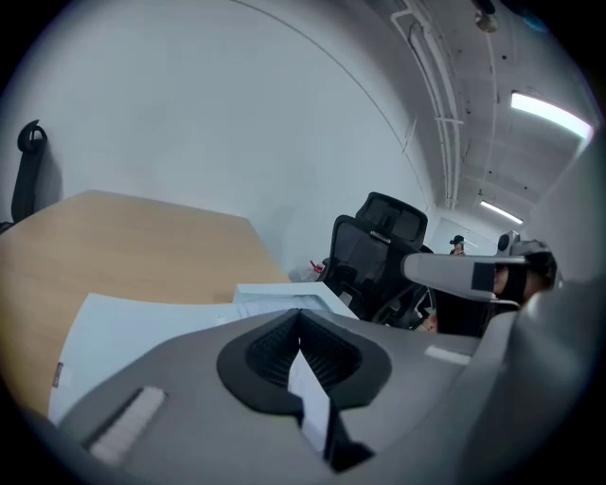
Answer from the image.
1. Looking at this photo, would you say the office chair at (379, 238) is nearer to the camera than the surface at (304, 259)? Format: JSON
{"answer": true}
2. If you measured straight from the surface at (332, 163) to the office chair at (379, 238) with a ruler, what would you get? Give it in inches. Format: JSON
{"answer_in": 29.7}
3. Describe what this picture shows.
A fisheye view from a gripper shows a light wooden table with white flat items on it, black mesh chairs, a plain pale wall, and people off to the right in a room with ceiling lights.
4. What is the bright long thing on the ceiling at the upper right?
A ceiling light.
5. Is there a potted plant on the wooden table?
No, there isn't.
